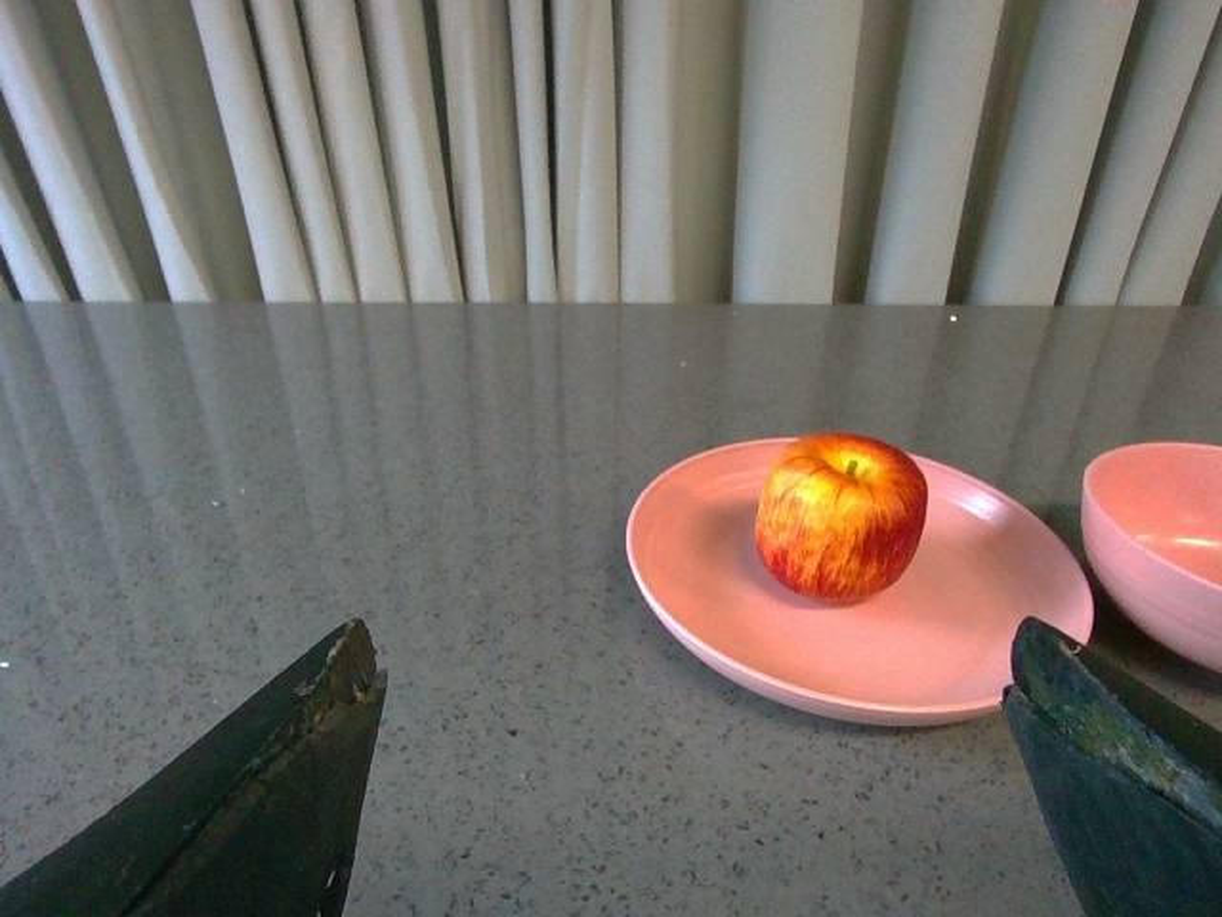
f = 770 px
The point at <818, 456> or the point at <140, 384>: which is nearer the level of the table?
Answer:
the point at <140, 384>
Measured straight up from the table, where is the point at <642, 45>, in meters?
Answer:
approximately 0.22 meters
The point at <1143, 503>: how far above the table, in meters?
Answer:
approximately 0.03 meters
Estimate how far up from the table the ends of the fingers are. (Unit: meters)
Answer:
approximately 0.15 meters
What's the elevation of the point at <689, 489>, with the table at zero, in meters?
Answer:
approximately 0.02 meters
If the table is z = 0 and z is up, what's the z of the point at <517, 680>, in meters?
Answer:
approximately 0.00 meters
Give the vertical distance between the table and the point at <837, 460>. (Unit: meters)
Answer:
approximately 0.07 meters
